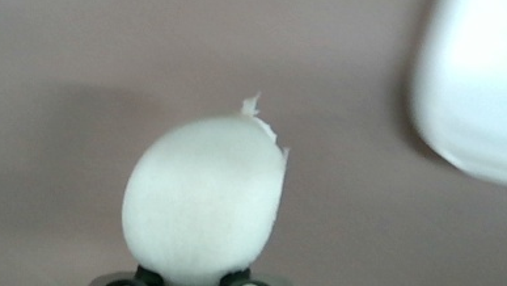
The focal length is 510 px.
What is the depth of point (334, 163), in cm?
23.7
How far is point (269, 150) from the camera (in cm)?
14.2
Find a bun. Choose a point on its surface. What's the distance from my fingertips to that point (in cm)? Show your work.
Where the fingertips would meet: at (198, 273), depth ≈ 16.4 cm
Bun: at (202, 201), depth ≈ 12.9 cm
Forward = object depth − fingertip depth = 12.9 − 16.4 = -3.5 cm
Right of the fingertips ≈ 0.3 cm
Down from the fingertips ≈ -3.2 cm
Distance = √(forward² + right² + down²) = √((-3.5)² + 0.3² + (-3.2)²) = 4.8 cm
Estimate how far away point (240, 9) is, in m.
0.222
